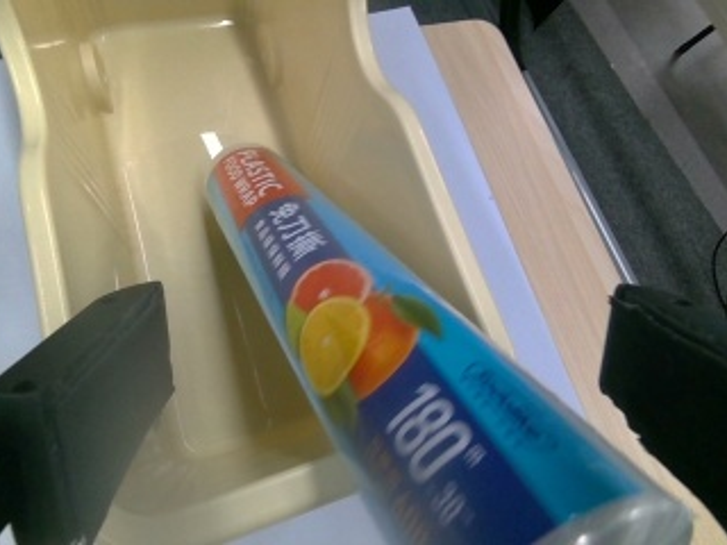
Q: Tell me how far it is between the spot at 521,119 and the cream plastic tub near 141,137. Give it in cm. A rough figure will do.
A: 33 cm
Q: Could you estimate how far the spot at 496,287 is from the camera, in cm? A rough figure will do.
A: 38 cm
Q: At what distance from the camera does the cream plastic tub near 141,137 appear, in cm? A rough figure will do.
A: 36 cm
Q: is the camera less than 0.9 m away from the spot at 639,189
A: no
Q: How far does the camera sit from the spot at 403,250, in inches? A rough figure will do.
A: 9 in
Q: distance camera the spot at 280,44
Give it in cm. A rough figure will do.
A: 35 cm
